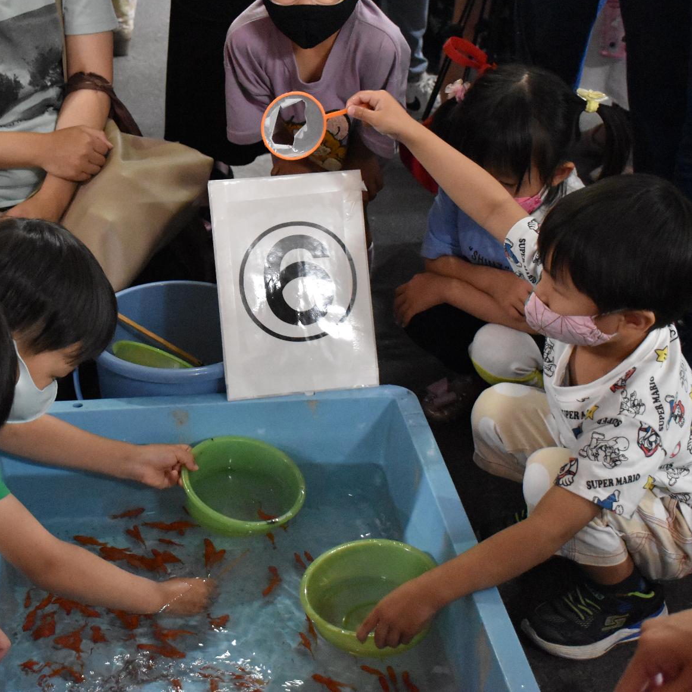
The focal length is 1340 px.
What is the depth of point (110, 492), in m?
1.733
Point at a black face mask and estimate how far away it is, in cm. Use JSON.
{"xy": [313, 18], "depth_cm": 178.3}
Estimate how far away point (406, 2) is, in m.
2.722
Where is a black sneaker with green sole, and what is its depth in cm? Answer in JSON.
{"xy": [593, 618], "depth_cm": 160.4}
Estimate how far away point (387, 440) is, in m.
1.771
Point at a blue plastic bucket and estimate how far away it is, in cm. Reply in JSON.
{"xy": [175, 326], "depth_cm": 194.0}
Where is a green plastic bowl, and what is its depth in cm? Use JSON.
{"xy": [358, 589], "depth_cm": 163.0}
